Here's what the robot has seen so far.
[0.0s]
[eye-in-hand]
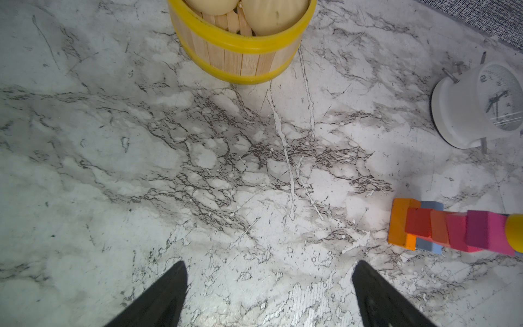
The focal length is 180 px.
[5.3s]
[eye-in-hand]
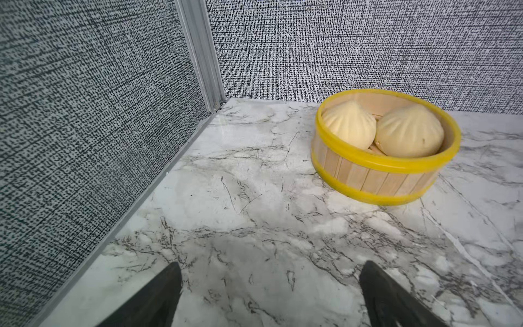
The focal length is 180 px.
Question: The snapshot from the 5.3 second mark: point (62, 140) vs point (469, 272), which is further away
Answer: Point (62, 140), by depth.

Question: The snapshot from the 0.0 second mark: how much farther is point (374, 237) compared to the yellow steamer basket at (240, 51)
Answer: Around 65 mm deeper.

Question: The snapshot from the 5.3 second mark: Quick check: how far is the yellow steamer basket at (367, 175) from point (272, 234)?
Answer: I'd say 122 mm.

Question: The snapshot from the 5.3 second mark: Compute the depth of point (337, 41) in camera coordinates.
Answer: Around 367 mm.

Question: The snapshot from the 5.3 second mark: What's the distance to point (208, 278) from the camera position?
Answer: The camera is 178 mm from point (208, 278).

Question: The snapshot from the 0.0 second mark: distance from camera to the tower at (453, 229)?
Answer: 175 mm from the camera.

